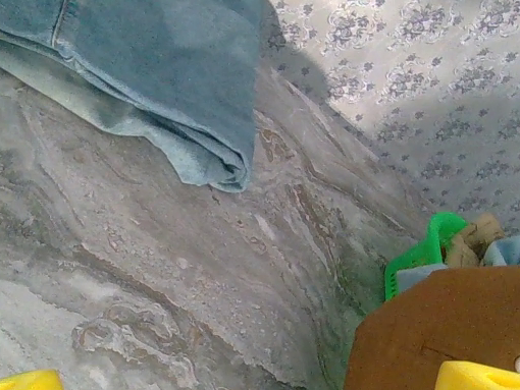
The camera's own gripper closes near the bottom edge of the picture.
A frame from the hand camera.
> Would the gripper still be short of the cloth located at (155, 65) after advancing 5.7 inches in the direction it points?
Yes
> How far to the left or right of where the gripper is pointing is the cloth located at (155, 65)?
Best guess: 8.4 centimetres left.
